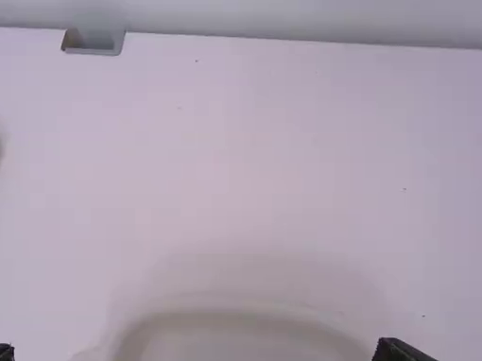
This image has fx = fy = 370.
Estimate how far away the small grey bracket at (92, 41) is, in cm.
40.6
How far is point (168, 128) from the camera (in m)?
0.35
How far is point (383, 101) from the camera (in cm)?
34.5
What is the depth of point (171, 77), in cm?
36.7
